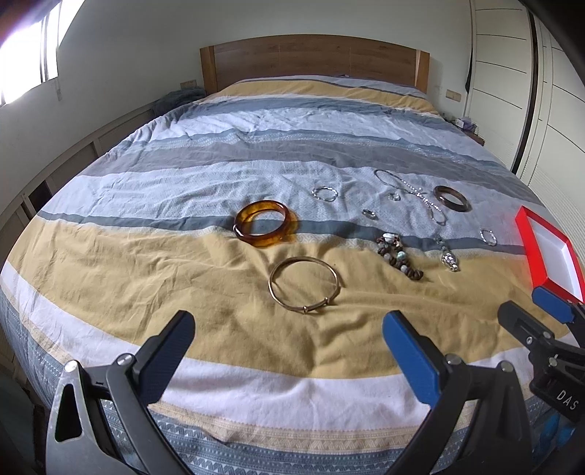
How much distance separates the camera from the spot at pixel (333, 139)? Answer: Close to 53.0 cm.
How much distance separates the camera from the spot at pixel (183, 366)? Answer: Close to 16.0 cm.
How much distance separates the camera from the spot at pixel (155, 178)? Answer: Close to 41.5 cm.
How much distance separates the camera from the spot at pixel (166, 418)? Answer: Close to 12.1 cm.
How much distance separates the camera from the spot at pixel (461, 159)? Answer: Close to 50.0 cm.
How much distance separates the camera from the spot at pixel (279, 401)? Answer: Close to 14.3 cm.
